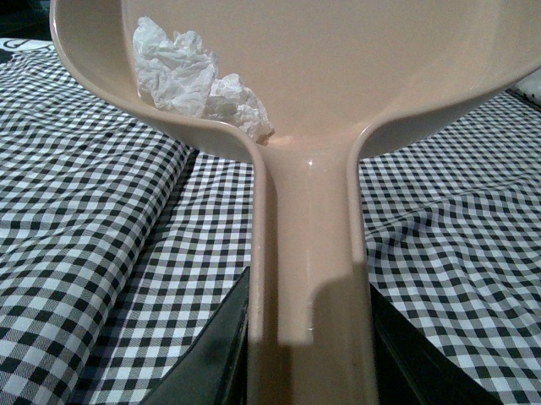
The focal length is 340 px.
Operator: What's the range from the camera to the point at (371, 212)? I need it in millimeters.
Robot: approx. 493 mm
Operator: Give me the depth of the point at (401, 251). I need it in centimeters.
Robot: approx. 42.9 cm
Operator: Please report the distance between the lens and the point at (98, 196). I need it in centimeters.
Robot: approx. 40.7 cm
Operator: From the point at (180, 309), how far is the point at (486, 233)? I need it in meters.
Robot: approx. 0.408 m
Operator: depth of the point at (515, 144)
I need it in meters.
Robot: approx. 0.672 m
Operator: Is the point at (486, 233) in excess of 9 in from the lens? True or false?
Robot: true
